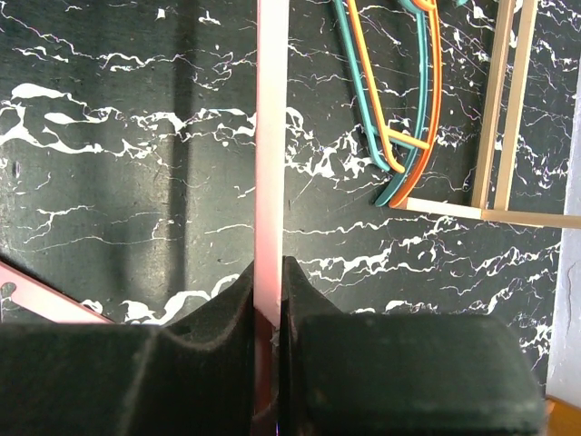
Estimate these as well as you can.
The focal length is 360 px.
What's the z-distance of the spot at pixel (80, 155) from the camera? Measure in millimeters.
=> roughly 233 millimeters
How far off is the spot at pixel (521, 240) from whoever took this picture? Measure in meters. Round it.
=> roughly 0.51 meters
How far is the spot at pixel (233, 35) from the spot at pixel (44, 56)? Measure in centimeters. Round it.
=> roughly 13 centimeters
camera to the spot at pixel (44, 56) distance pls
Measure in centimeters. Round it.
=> roughly 22 centimeters
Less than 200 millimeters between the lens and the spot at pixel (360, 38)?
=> no
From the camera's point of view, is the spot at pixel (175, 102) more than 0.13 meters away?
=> yes
